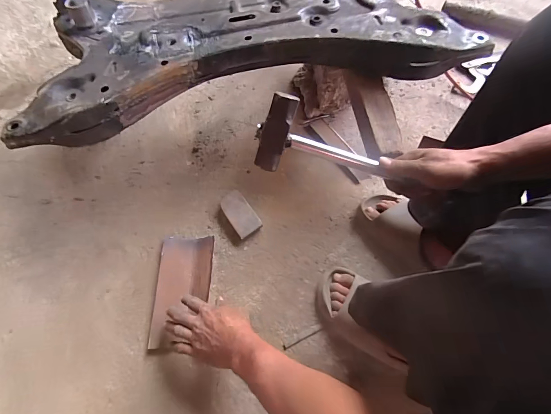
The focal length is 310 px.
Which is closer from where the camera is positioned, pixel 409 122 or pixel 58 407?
pixel 58 407

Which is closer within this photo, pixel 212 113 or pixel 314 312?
pixel 314 312

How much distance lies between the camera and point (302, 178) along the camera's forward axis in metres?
0.76

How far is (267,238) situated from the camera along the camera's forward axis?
26.74 inches

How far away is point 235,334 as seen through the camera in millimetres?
475

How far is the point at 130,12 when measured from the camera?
63.4cm

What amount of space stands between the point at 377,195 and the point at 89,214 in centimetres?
65.4

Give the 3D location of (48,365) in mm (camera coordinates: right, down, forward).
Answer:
(-405, 281, 545)

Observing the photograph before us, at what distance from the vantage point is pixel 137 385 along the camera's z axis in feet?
1.81

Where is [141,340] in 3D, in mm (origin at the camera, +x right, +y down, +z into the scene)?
(-248, 247, 570)

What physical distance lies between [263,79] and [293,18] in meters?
0.28

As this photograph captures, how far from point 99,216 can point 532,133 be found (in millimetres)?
777

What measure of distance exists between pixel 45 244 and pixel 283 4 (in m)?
0.71

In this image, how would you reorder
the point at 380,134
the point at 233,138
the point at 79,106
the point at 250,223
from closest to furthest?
the point at 79,106, the point at 380,134, the point at 250,223, the point at 233,138

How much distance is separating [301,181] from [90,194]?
19.57 inches

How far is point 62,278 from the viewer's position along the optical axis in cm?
62.0

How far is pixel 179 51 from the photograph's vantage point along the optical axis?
0.57 metres

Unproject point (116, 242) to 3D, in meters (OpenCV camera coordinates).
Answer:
(-0.343, 0.077, 0.660)

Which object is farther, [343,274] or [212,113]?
[212,113]

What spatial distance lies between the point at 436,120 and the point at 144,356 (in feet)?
2.94

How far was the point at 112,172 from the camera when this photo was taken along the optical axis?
29.42 inches

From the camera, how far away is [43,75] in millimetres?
836

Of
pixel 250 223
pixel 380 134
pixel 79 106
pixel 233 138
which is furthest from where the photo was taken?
pixel 233 138
